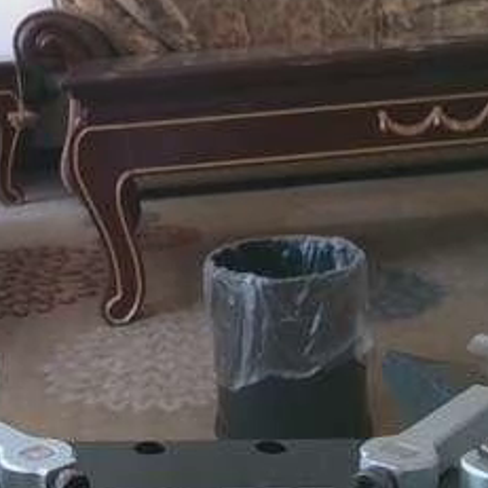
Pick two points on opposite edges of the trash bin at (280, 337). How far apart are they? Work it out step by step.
Real size ≈ 20.8 cm
Edges: (213, 340), (369, 335)
Apparent size = √((369 − 213)² + (340 − 335)²) = 156 px
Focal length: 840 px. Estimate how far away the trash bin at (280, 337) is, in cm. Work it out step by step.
Distance from the camera = focal length × real size / apparent size = 840 × 20.8 / 156 = 112.0 cm
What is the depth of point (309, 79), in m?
1.61
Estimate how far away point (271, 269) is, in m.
1.28
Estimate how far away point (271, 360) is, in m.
1.09
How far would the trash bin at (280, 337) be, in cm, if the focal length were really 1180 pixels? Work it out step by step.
Distance from the camera = focal length × real size / apparent size = 1180 × 20.8 / 156 = 157.3 cm
